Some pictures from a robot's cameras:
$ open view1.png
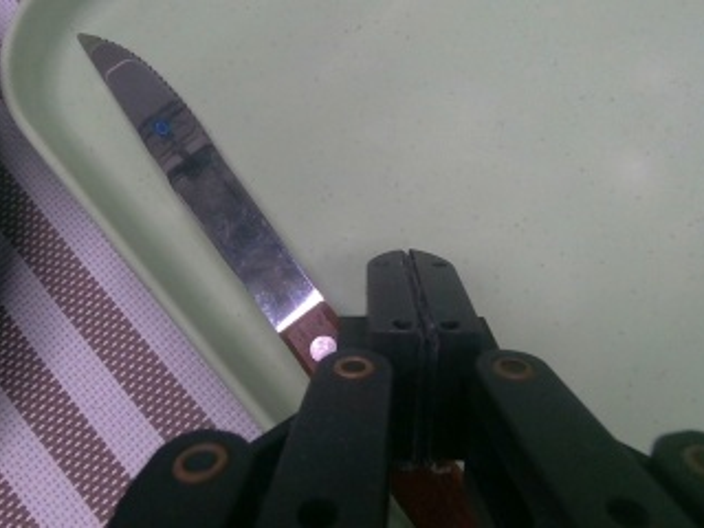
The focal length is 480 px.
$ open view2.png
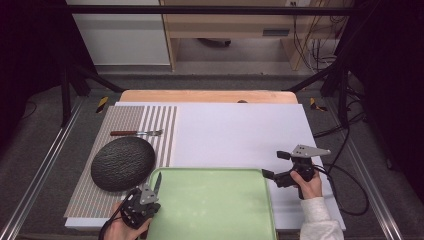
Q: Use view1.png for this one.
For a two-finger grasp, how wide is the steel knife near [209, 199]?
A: Best guess: 14 mm.
